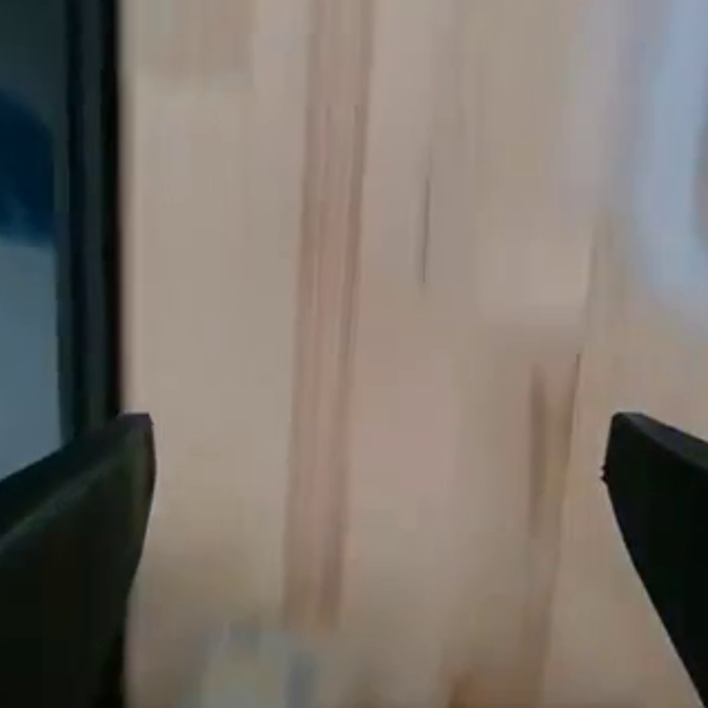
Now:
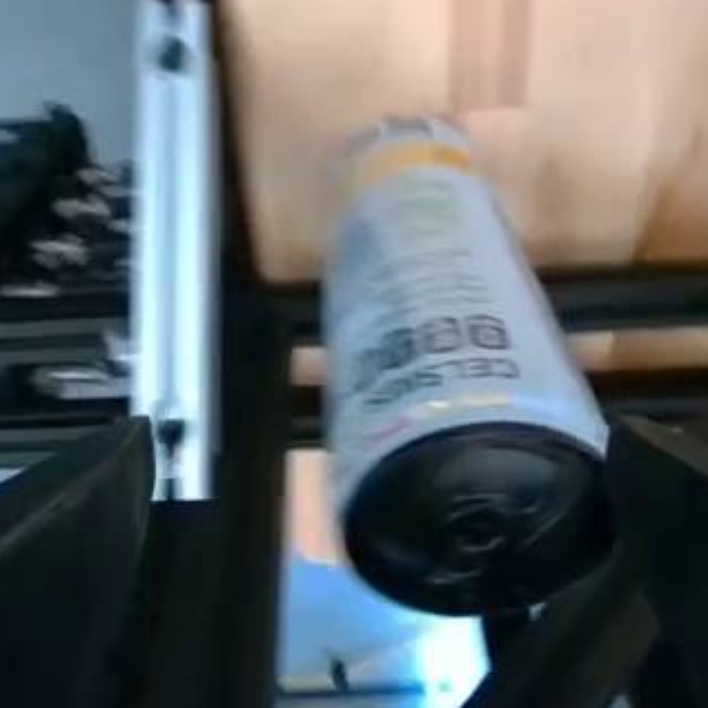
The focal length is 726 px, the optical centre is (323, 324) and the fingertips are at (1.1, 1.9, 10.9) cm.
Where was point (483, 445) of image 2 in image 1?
out of view
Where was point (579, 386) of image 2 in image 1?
out of view
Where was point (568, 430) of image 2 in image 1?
out of view
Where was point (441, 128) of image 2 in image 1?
[268, 649]
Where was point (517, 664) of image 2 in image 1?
out of view
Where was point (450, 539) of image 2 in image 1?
out of view
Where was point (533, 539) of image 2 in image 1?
out of view
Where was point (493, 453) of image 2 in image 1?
out of view
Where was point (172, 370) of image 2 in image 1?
out of view
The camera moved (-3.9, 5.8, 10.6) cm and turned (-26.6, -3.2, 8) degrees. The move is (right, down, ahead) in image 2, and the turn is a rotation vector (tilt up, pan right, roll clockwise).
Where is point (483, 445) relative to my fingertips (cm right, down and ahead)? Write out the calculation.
Match in image 1: out of view, so can't triangulate
Depth ≈ 12.3 cm
Right of the camera = (x - centre x) * depth / focal length = (483 - 323) * 12.3 / 726 = 2.7 cm
Down from the camera = (y - centre y) * depth / focal length = (445 - 324) * 12.3 / 726 = 2.1 cm
Offset = (right, down, depth) - fingertips = (2.7, 2.1, 12.3) - (1.1, 1.9, 10.9) = (1.6, 0.2, 1.4) cm
Between the fingers? maybe
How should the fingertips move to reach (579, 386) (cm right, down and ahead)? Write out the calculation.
Match in image 1: out of view, so can't triangulate
Depth ≈ 13.7 cm
Right of the camera = (x - centre x) * depth / focal length = (579 - 323) * 13.7 / 726 = 4.8 cm
Down from the camera = (y - centre y) * depth / focal length = (386 - 324) * 13.7 / 726 = 1.2 cm
Offset = (right, down, depth) - fingertips = (4.8, 1.2, 13.7) - (1.1, 1.9, 10.9) = (3.7, -0.7, 2.8) cm
Between the fingers? no
